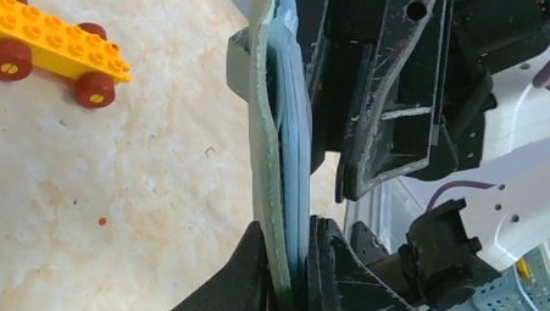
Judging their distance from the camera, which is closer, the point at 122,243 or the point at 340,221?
the point at 122,243

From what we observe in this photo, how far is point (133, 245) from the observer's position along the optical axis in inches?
14.41

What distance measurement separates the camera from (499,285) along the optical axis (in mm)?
831

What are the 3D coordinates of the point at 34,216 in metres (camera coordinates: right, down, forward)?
(-0.143, 0.036, 0.319)

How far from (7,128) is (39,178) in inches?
1.43

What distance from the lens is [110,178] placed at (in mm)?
380

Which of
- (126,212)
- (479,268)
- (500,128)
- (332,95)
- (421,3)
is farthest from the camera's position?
(479,268)

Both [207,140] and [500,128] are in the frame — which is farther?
[207,140]

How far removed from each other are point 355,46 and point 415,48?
0.086ft

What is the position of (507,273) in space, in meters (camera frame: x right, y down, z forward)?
(0.374, 0.190, 0.825)

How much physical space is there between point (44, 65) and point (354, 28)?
235 millimetres

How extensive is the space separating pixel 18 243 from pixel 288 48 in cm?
25.0

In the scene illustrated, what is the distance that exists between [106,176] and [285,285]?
11.83 inches

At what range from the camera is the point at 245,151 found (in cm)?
54.2

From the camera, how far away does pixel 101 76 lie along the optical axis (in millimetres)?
387

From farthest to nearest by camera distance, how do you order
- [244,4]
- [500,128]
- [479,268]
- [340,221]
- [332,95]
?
[244,4]
[340,221]
[479,268]
[500,128]
[332,95]

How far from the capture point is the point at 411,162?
8.43 inches

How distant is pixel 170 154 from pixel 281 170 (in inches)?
13.81

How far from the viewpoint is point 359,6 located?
0.225 metres

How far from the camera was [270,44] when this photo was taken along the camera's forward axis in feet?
0.371

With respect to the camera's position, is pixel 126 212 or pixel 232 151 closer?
pixel 126 212

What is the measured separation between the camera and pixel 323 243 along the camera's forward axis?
123 mm

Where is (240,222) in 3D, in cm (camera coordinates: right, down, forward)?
(-3.0, 6.1, 47.7)
